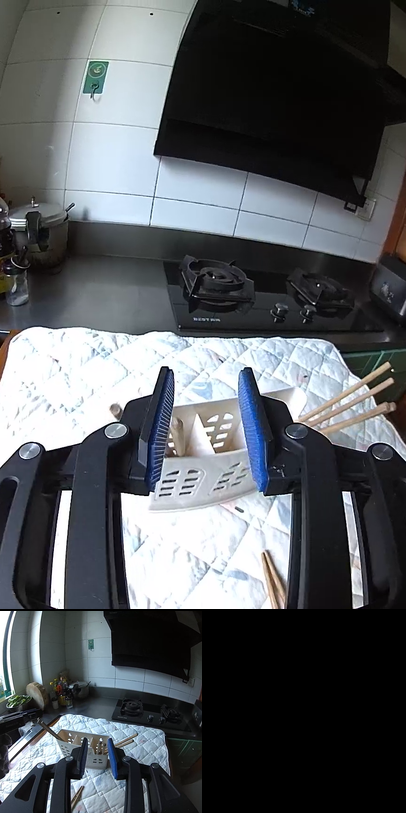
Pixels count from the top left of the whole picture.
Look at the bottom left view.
the cream plastic utensil holder at pixel <93, 758> distance to camera (millimeters) = 309
the pot at pixel <80, 689> vs the white quilted mat at pixel <135, 744> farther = pot
which farther the spot at pixel <50, 760> or the spot at pixel <80, 698> = spot at pixel <80, 698>
Distance (the white quilted mat at pixel <135, 744>, the pot at pixel <80, 689>) (millimeters) = 756
distance camera to the spot at pixel <76, 693> (millimeters) = 926
front-most of the spot at pixel <98, 755>, the spot at pixel <57, 719> = spot at pixel <98, 755>
depth reading for the spot at pixel <89, 774> (millimeters) = 319
